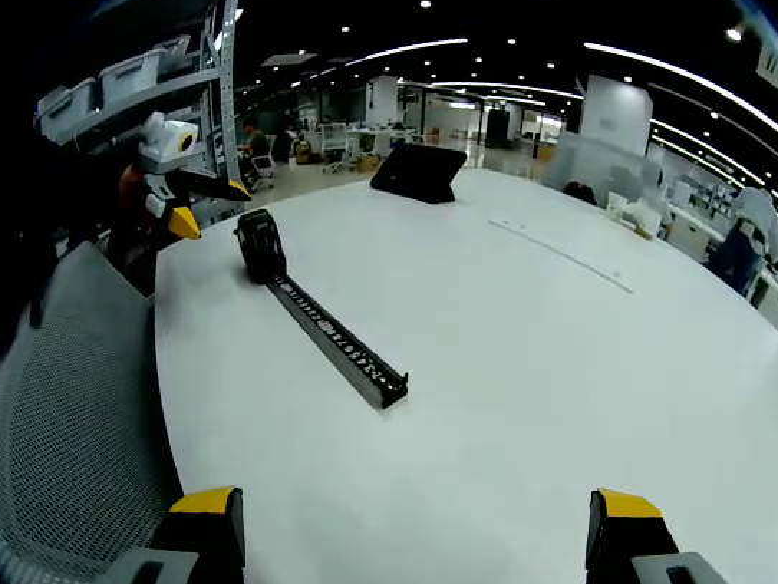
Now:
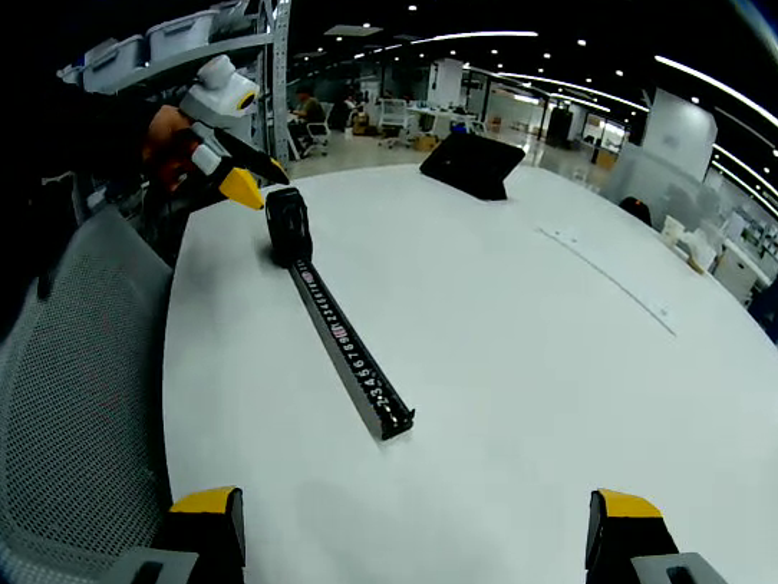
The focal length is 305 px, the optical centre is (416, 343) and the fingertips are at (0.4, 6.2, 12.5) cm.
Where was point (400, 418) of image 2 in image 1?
[396, 385]
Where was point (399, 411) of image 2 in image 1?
[394, 379]
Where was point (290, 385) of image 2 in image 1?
[287, 377]
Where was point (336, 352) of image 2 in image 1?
[326, 342]
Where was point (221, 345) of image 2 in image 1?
[211, 357]
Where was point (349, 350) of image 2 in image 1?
[338, 339]
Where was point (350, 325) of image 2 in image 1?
[335, 319]
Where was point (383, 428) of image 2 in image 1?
[383, 395]
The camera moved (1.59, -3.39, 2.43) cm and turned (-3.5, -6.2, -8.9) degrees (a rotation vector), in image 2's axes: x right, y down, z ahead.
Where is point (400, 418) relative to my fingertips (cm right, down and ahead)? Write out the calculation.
Match in image 1: (396, 385)
Lens distortion: small
Corrected for the turn = (396, 385) rotated by (3.5, 6.2, 8.9) degrees = (424, 365)
Parallax in y = 365 - 418 = -53 px
Pixels from centre = 365 - 343 = 22 px
Depth = (focal length * move down - pixels from centre * move ahead) / parallax = (305 * (-3.39) - 22 * 2.43) / (-53) = (-1033.95 - 53.46) / (-53) = -1087.41 / (-53) = 20.5 cm
Right of the camera = (x - centre x) * depth / focal length = (400 - 416) * 20.5 / 305 = -1.1 cm
Down from the camera = (y - centre y) * depth / focal length = (418 - 343) * 20.5 / 305 = 5.0 cm
From the fingertips = (right, down, depth) - fingertips = (-1.1, 5.0, 20.5) - (0.4, 6.2, 12.5) = (-1.5, -1.2, 8.0) cm
Would closing now pinch that exact spot? no
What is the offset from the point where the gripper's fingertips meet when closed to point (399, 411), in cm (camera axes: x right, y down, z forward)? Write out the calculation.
Match in image 1: (394, 379)
Lens distortion: small
Corrected for the turn = (394, 379) rotated by (3.5, 6.2, 8.9) degrees = (423, 359)
Parallax in y = 359 - 411 = -52 px
Pixels from centre = 359 - 343 = 16 px
Depth = (focal length * move down - pixels from centre * move ahead) / parallax = (305 * (-3.39) - 16 * 2.43) / (-52) = (-1033.95 - 38.88) / (-52) = -1072.83 / (-52) = 20.6 cm
Right of the camera = (x - centre x) * depth / focal length = (399 - 416) * 20.6 / 305 = -1.1 cm
Down from the camera = (y - centre y) * depth / focal length = (411 - 343) * 20.6 / 305 = 4.6 cm
From the fingertips = (right, down, depth) - fingertips = (-1.1, 4.6, 20.6) - (0.4, 6.2, 12.5) = (-1.5, -1.6, 8.1) cm
Would closing now pinch that exact spot? no
